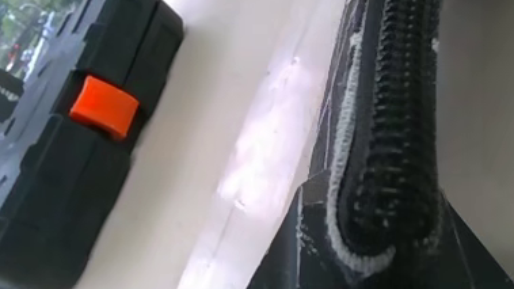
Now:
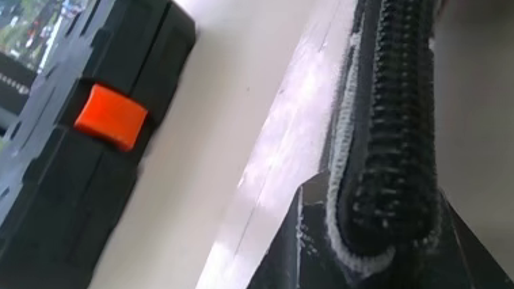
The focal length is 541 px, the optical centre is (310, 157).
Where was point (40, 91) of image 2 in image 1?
[32, 88]
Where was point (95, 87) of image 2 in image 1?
[89, 78]
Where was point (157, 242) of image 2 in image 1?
[153, 220]
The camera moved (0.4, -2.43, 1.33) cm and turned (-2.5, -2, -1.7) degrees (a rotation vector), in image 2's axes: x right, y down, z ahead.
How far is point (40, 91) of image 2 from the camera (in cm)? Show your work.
Same point in image 1: (32, 88)
Lens distortion: small
Without the rotation = (32, 88) rotated by (2.5, 2, 1.7) degrees = (56, 57)
Shift in y = 57 - 91 = -34 px
Pixels from centre = 57 - 157 = -100 px
Depth = (focal length * move down - pixels from centre * move ahead) / shift = (541 * (-2.43) - (-100) * 1.33) / (-34) = (-1314.63 - (-133)) / (-34) = -1181.63 / (-34) = 34.8 cm
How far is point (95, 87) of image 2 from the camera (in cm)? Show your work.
Same point in image 1: (89, 78)
Lens distortion: small
Without the rotation = (89, 78) rotated by (2.5, 2, 1.7) degrees = (112, 49)
Shift in y = 49 - 87 = -38 px
Pixels from centre = 49 - 157 = -108 px
Depth = (focal length * move down - pixels from centre * move ahead) / shift = (541 * (-2.43) - (-108) * 1.33) / (-38) = (-1314.63 - (-143.64)) / (-38) = -1170.99 / (-38) = 30.8 cm
